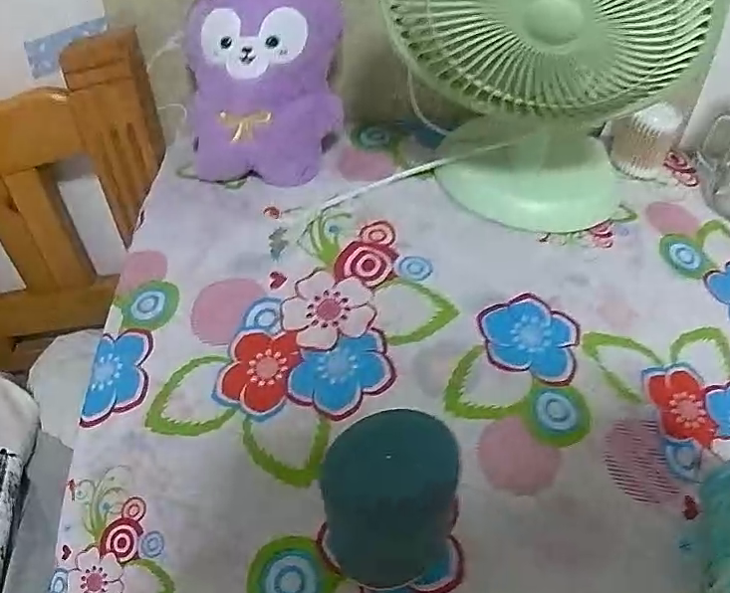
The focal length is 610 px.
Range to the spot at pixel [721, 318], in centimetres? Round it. About 45 centimetres.
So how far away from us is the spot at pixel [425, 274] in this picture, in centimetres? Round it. Close to 48 centimetres.
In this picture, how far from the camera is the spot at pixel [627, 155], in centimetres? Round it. 57 centimetres from the camera.
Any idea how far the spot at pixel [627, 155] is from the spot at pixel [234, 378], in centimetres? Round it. I get 44 centimetres.
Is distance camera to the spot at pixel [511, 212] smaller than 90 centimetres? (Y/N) Y.
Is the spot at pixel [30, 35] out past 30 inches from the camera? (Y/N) N.
